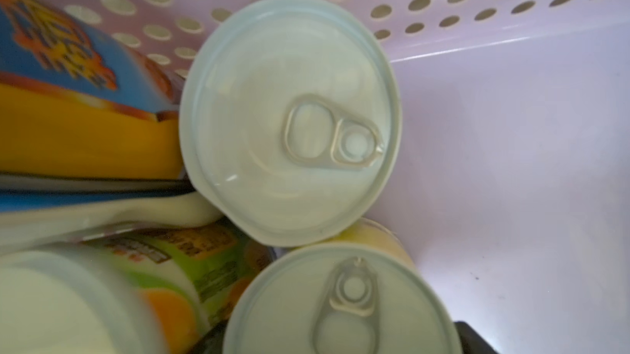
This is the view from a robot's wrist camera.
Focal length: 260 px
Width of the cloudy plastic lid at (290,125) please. 7.4 centimetres.
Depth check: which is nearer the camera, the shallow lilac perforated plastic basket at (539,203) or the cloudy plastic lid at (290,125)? The cloudy plastic lid.
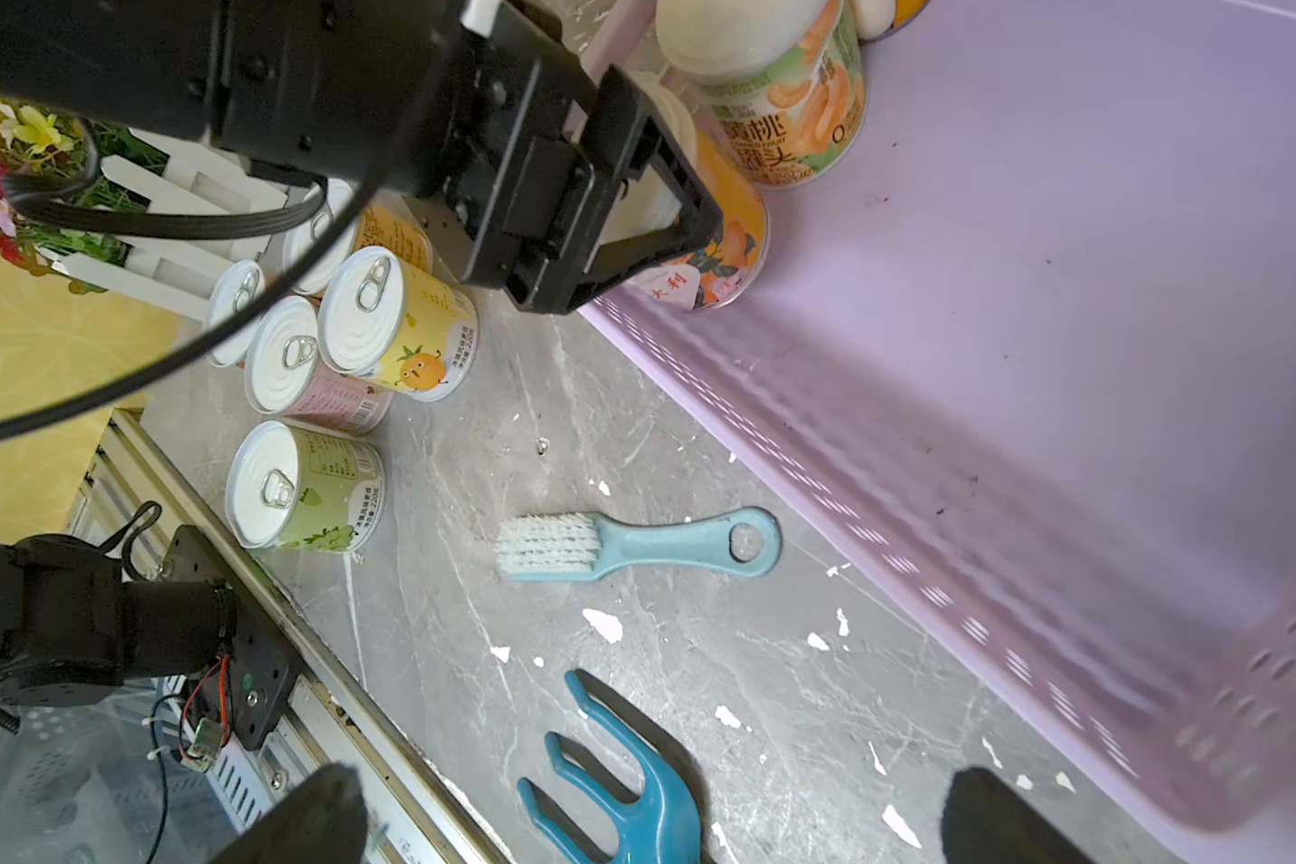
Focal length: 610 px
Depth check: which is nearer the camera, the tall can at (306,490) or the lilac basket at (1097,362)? The lilac basket.
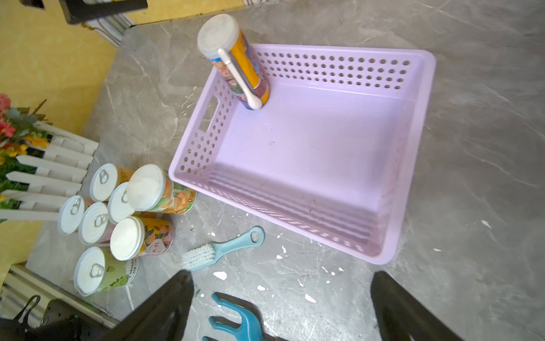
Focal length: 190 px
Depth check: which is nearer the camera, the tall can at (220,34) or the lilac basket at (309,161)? The tall can.
